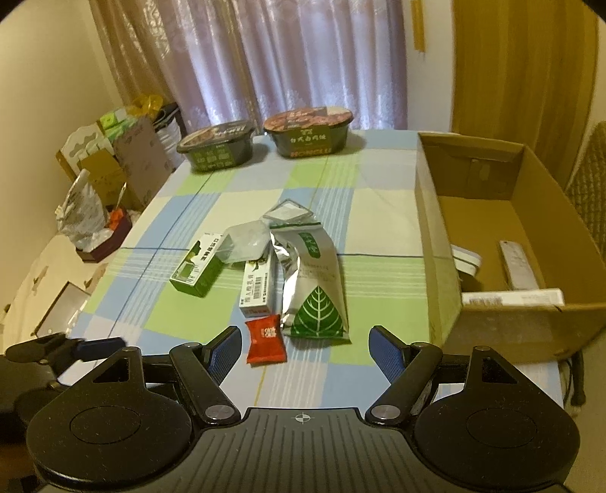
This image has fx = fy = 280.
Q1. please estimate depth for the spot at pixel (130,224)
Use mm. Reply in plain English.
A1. It's 1080 mm away.

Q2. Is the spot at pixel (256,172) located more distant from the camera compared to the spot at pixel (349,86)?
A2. No

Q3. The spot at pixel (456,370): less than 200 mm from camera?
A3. Yes

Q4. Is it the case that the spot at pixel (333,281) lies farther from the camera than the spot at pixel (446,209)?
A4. No

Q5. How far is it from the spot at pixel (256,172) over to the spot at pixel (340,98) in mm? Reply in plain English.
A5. Best guess: 1082 mm.

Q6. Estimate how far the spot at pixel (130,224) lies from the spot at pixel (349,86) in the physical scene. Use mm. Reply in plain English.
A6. Looks like 1309 mm.

